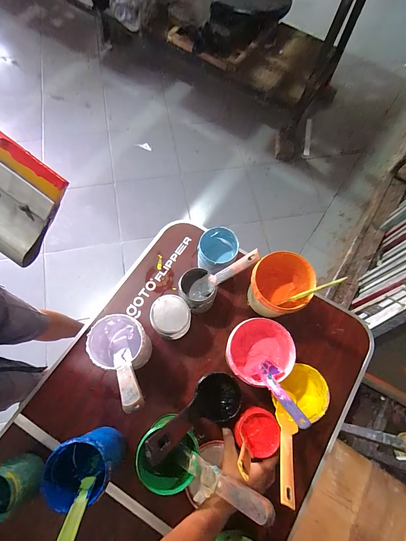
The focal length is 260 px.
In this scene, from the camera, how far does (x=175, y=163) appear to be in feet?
5.41

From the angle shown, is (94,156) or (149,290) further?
(94,156)

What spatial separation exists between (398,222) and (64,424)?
152.2 cm

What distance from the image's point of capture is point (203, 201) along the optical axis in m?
1.64

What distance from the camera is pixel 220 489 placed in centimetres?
30.5

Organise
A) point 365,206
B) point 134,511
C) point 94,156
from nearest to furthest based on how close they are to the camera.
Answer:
1. point 134,511
2. point 365,206
3. point 94,156

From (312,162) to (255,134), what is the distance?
0.38 m

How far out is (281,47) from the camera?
64.98 inches

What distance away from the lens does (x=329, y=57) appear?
5.116ft

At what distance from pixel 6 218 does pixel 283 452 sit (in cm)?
52.7

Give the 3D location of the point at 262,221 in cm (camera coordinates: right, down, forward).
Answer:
(34.0, -26.6, 153.6)

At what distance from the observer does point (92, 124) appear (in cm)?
177.0

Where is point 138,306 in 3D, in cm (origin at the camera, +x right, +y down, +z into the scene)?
(-15.5, 9.1, 61.9)

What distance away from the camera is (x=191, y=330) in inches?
24.01

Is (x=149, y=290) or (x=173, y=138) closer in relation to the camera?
(x=149, y=290)

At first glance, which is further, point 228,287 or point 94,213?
point 94,213

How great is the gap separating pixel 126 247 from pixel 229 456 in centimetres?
120.8

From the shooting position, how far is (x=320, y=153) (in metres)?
1.73

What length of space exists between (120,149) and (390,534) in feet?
7.32

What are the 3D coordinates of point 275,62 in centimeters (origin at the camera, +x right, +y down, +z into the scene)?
(40.0, -113.6, 158.6)

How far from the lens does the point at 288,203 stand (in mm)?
1521

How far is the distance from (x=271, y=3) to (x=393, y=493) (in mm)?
2387

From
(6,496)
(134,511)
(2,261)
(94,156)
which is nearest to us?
(6,496)
